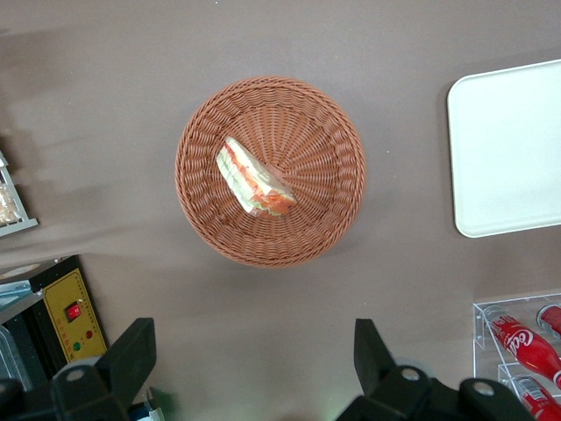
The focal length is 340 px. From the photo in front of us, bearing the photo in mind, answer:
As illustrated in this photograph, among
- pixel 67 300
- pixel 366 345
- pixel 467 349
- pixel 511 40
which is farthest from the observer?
pixel 467 349

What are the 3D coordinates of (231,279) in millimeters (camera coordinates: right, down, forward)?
(-93, 117, 619)

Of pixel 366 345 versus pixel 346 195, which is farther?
pixel 346 195

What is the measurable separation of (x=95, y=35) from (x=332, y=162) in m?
0.429

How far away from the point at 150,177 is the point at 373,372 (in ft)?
1.793

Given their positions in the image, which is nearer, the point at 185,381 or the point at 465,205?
the point at 465,205

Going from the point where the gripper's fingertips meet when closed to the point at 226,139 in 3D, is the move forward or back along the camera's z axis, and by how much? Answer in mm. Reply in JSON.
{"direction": "forward", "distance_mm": 362}

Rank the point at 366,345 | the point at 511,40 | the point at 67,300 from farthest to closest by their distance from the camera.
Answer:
the point at 67,300
the point at 511,40
the point at 366,345

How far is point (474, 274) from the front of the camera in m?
0.606

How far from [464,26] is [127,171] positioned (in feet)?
1.936

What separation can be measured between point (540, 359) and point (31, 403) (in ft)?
2.024

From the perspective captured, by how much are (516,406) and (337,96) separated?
0.518 meters

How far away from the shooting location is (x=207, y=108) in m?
0.503

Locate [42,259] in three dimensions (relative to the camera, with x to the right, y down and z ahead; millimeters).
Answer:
(-440, 81, 618)

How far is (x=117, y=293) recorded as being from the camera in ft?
2.065

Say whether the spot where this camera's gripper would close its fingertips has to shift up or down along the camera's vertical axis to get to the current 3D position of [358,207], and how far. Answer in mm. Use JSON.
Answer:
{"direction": "up", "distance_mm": 64}

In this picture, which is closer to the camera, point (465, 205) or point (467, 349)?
point (465, 205)

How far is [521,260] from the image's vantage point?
1.963 feet

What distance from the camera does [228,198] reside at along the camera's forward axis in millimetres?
575

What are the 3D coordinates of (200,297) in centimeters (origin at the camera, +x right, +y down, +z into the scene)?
(-15.3, 15.3, 62.8)

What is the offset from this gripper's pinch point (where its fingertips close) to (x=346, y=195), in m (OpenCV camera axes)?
(0.114, -0.084, 0.381)

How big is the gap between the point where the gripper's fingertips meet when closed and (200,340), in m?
0.538

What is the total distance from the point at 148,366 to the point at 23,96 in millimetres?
616

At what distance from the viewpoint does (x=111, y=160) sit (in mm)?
578

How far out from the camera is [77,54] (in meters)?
0.543

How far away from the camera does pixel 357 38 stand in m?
0.528

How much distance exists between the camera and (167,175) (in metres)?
0.581
